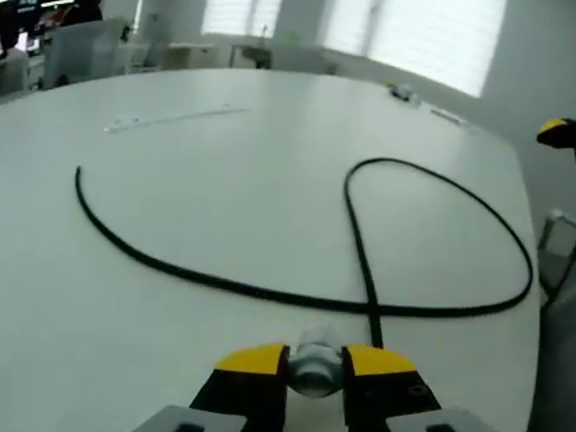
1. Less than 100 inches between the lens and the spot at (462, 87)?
yep
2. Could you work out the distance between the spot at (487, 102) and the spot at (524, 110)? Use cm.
33.0 centimetres
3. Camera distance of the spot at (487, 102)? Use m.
1.693 metres
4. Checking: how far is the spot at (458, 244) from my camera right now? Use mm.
264 millimetres
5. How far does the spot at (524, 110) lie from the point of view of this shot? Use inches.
58.7 inches
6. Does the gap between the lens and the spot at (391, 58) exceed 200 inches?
nope
